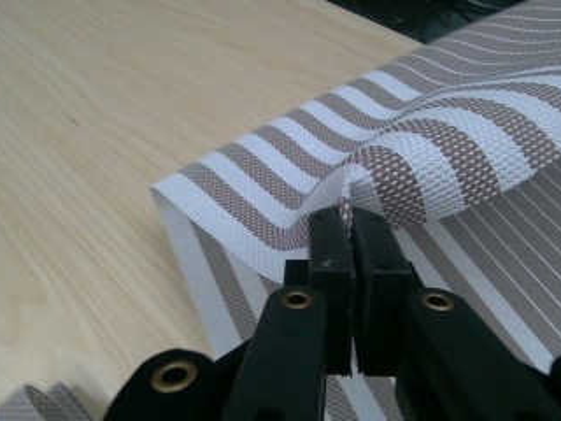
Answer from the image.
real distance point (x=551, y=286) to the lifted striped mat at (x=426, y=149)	5.8 inches
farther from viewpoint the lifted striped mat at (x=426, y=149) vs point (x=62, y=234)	Point (x=62, y=234)
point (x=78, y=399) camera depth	7.3 inches
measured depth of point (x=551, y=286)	8.1 inches
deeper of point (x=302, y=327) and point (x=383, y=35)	Point (x=383, y=35)
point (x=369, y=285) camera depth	2.9 inches
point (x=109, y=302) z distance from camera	8.4 inches
